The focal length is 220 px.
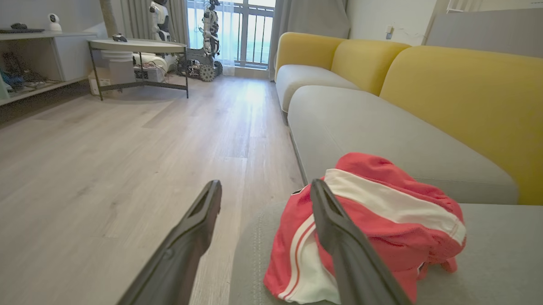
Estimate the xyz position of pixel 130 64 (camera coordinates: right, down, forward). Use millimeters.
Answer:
(-1318, -823, 2045)

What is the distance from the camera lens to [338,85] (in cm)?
164.1

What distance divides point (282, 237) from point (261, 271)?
63 mm

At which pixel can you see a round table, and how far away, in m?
(138,45), 1.724 m

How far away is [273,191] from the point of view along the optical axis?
1.048 metres

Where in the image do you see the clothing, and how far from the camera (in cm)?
(382, 223), 24.5 cm

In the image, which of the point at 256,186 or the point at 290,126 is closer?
the point at 256,186

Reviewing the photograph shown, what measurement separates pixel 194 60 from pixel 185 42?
1.060 feet

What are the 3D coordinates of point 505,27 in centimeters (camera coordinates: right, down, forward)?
(111.4, -59.6, 105.0)

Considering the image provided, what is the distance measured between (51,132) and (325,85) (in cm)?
181.7

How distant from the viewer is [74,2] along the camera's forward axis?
2.043 m

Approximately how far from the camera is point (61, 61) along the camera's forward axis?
1607 millimetres

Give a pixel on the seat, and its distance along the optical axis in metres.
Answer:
(501,263), 0.337 metres

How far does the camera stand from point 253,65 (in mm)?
3667

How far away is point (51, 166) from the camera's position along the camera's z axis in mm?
1019

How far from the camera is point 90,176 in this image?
0.992 metres

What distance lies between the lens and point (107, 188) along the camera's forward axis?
3.082 feet

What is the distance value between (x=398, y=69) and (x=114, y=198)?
1671mm

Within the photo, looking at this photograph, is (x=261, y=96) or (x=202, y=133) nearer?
(x=202, y=133)

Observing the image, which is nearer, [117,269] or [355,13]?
[117,269]
